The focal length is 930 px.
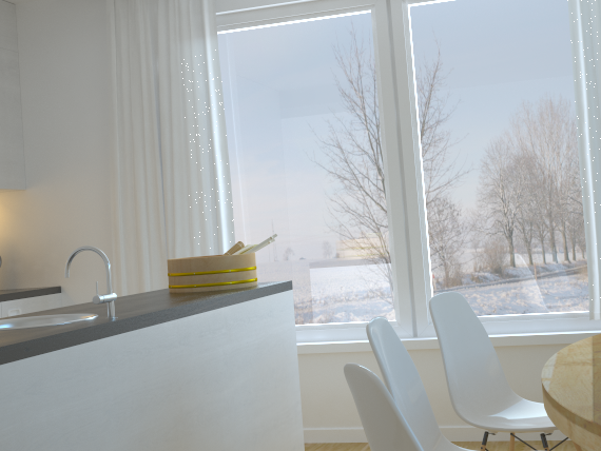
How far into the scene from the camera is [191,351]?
309cm

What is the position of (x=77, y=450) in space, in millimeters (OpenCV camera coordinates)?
(-563, 568, 2399)

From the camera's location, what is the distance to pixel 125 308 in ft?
10.3

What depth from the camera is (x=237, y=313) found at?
351cm

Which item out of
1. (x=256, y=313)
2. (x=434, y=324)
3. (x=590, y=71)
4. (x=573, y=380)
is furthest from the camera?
(x=590, y=71)

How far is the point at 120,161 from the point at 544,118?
243 cm

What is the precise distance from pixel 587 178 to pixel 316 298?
63.9 inches

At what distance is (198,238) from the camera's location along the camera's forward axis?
5.30 metres

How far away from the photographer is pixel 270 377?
3.80 meters

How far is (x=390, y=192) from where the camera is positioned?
16.8 ft

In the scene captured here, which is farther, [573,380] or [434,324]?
[434,324]

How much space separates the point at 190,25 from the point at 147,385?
9.89 ft

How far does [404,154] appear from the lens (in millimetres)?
5098

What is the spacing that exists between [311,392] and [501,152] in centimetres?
168

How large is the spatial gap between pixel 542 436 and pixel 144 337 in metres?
1.34

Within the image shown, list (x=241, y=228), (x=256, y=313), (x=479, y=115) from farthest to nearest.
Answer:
1. (x=241, y=228)
2. (x=479, y=115)
3. (x=256, y=313)

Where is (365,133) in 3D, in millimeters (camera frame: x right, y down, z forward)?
(363, -517, 5196)

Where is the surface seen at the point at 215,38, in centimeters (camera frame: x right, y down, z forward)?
(-49, -108, 533)

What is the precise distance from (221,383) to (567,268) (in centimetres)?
231

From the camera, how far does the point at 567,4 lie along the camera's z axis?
15.9 feet

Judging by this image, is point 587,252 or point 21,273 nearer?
point 587,252

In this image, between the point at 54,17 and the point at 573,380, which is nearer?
the point at 573,380

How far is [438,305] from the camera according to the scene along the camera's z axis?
131 inches
